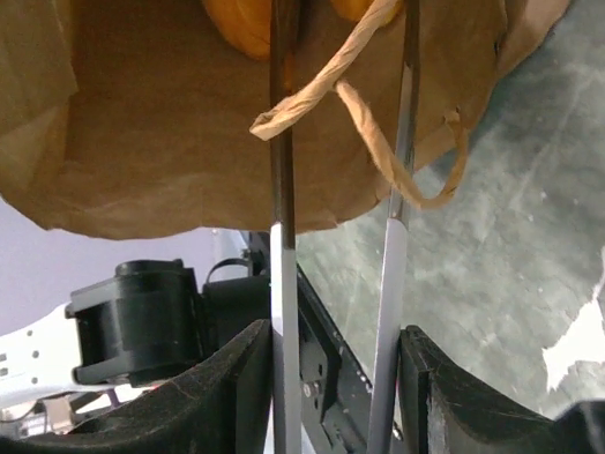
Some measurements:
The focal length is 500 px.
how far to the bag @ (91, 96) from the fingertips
approx. 5.5 inches
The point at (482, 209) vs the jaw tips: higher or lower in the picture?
higher
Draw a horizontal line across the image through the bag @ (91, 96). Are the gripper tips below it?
yes
